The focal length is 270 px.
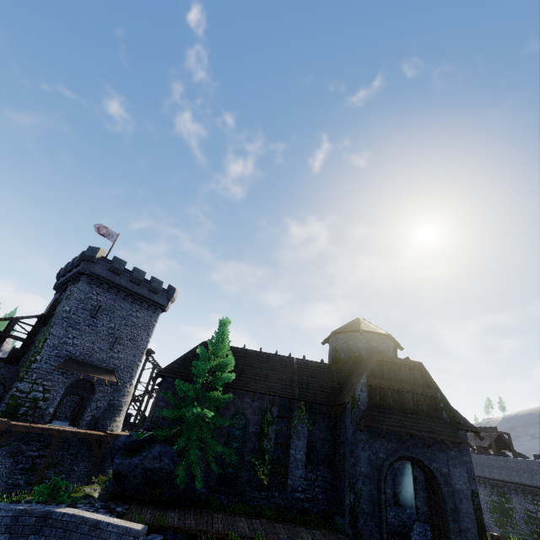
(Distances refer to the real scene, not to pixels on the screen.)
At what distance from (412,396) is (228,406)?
11.6 meters

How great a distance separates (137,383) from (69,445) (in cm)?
1031

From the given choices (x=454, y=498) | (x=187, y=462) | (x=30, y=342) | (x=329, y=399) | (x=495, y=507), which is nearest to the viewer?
(x=187, y=462)

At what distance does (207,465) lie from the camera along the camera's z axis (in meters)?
16.2

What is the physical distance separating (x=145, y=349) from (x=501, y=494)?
49.3m

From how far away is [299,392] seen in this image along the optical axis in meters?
18.5

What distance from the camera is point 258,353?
21188mm

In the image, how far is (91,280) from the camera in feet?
97.2

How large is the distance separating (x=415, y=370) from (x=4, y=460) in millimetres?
31824

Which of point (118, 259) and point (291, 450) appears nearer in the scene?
point (291, 450)

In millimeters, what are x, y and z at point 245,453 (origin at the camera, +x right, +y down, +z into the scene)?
(-1482, 11310, 16641)

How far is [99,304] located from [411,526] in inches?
1338

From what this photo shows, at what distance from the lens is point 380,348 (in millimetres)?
21281

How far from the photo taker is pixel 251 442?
1697 cm

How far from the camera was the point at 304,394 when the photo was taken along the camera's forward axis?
18.5m

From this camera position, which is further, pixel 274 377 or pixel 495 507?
pixel 495 507

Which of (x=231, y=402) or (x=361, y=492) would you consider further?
(x=231, y=402)

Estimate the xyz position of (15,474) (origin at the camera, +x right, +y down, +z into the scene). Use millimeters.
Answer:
(-20272, 16305, 21516)

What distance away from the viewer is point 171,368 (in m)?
18.5

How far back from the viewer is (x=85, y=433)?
78.5ft

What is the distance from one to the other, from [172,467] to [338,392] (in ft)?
37.1

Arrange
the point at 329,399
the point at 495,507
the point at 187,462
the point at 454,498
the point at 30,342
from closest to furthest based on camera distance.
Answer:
the point at 187,462 < the point at 454,498 < the point at 329,399 < the point at 30,342 < the point at 495,507

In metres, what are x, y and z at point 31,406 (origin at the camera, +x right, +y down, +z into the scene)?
(-20.99, 12.00, 23.78)
